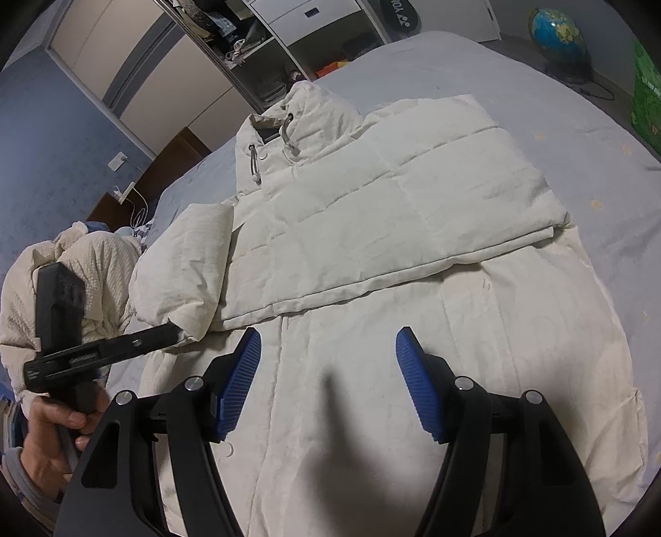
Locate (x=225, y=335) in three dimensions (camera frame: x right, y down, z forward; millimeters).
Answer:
(-127, 81, 286)

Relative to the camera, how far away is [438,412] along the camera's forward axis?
0.07 m

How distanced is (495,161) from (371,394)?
0.20 meters

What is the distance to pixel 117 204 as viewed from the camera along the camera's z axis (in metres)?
1.24

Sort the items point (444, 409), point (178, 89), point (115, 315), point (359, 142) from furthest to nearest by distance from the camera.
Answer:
point (178, 89) > point (115, 315) > point (359, 142) > point (444, 409)

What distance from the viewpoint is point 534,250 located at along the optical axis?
0.449 ft

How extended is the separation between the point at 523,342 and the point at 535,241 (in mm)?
78

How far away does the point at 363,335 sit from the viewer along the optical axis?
18.2 cm

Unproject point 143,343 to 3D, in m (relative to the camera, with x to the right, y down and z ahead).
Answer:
(-0.161, 0.064, 0.171)

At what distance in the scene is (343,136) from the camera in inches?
13.91

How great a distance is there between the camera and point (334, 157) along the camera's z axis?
12.06 inches

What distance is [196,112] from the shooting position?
135.8 cm

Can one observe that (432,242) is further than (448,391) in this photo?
Yes

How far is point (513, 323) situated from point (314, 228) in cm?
20.1

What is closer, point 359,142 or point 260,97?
point 359,142

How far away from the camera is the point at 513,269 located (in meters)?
0.14

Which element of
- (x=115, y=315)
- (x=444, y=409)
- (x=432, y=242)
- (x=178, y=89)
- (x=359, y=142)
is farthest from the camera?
(x=178, y=89)

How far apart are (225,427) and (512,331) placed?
0.15 m

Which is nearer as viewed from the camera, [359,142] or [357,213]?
[357,213]

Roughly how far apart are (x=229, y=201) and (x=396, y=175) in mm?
383

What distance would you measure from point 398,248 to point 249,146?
383mm

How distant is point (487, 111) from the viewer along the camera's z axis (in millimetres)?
267

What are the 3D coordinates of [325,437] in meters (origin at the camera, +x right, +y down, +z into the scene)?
(-0.004, 0.113, 0.146)
